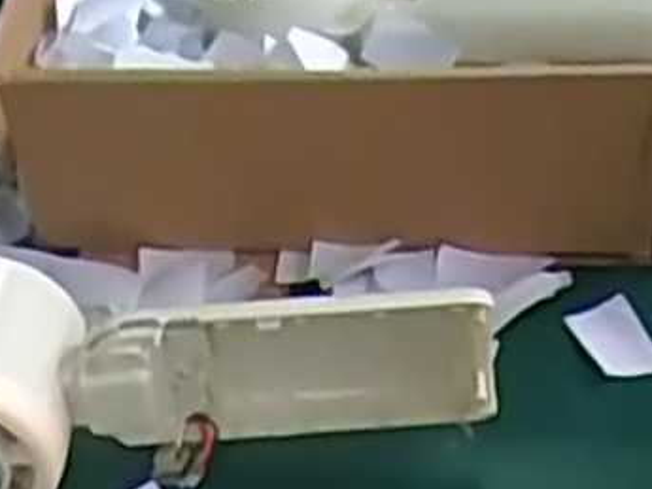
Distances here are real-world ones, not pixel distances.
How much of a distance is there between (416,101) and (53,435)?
13.8cm

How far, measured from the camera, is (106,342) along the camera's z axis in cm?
36.4

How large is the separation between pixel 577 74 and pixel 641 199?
4.7 cm

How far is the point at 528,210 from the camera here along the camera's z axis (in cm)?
43.6

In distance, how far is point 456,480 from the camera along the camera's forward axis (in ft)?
1.284

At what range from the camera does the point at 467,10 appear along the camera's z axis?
44.0 centimetres

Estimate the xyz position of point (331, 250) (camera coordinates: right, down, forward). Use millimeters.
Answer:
(2, 2, 444)

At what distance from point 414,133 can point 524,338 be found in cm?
7.0

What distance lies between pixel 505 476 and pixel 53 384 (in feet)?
0.412

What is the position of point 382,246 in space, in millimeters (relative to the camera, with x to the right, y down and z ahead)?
(18, 1, 444)

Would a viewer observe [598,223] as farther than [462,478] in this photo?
Yes

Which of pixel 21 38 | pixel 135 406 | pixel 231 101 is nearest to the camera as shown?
pixel 135 406

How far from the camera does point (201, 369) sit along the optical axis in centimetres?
37.6

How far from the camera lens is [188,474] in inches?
15.15

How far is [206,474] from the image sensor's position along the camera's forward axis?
1.263 feet

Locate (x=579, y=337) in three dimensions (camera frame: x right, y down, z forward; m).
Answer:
(0.077, 0.028, 0.428)

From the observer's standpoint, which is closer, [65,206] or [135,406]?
[135,406]

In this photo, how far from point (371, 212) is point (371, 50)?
0.052 meters

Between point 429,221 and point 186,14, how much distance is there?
4.39 inches

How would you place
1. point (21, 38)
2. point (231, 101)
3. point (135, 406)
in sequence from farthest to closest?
point (21, 38), point (231, 101), point (135, 406)

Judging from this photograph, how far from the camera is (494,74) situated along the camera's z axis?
0.410 m

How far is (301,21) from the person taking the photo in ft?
1.486
